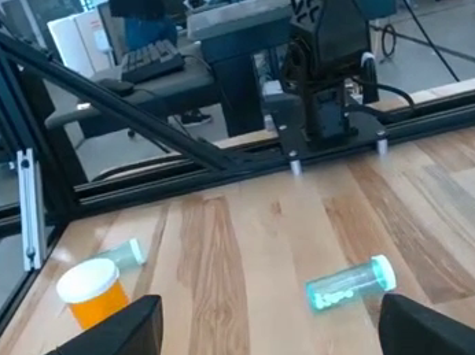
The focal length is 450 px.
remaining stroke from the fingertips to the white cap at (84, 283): 195 millimeters
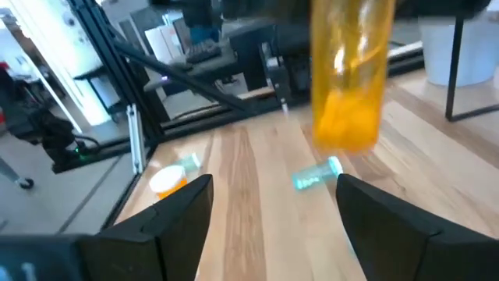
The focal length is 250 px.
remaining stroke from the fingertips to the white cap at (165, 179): 189 millimeters
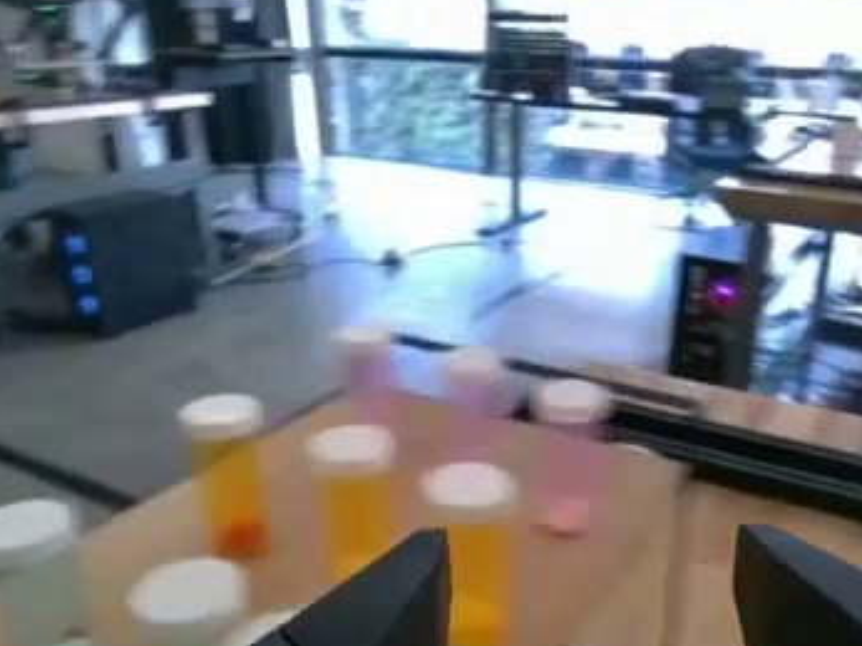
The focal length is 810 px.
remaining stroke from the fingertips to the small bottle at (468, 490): 131 millimeters
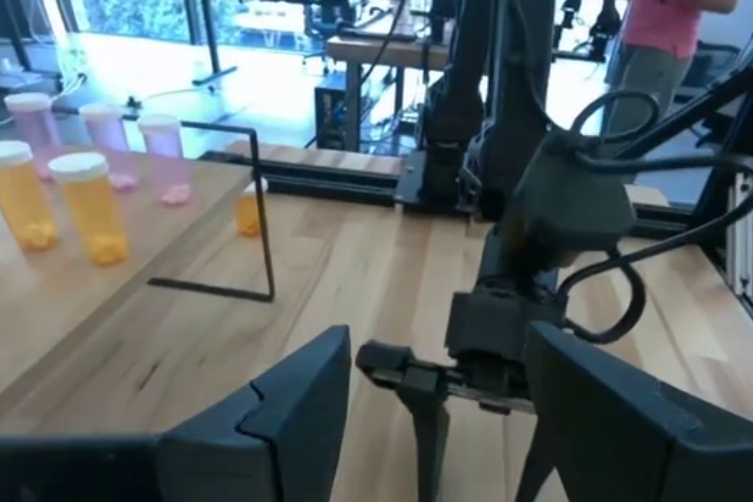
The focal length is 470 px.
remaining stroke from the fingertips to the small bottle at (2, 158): 156 millimeters
